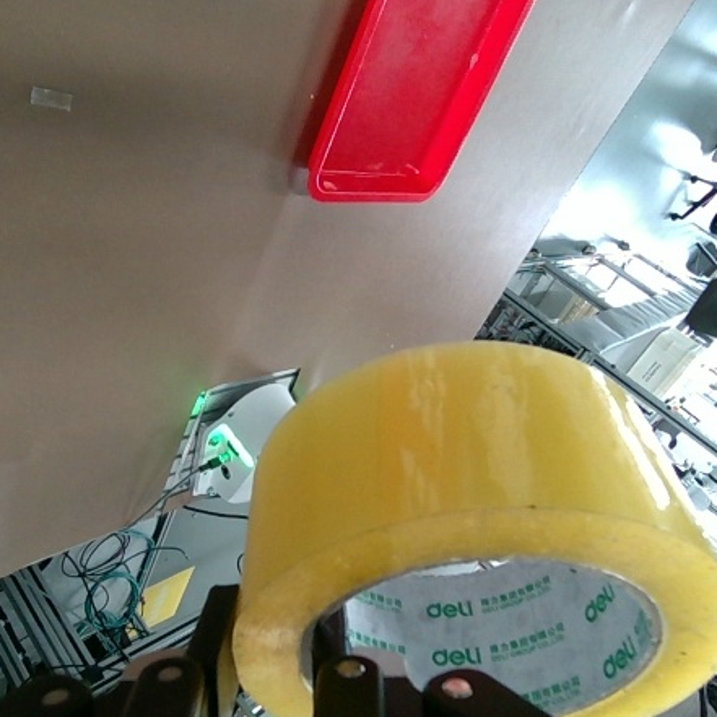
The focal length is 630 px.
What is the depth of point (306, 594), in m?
0.12
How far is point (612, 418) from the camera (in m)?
0.12
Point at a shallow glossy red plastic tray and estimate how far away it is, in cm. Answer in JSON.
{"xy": [433, 43], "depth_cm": 72.6}
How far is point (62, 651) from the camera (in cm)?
141.1
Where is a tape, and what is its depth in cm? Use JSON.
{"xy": [477, 496], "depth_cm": 10.3}
